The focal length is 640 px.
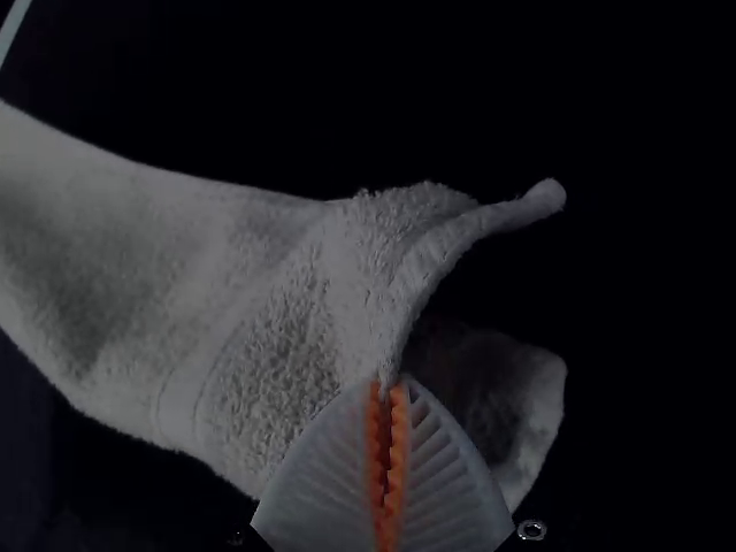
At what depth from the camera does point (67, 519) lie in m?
0.31

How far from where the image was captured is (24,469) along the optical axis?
13.77 inches
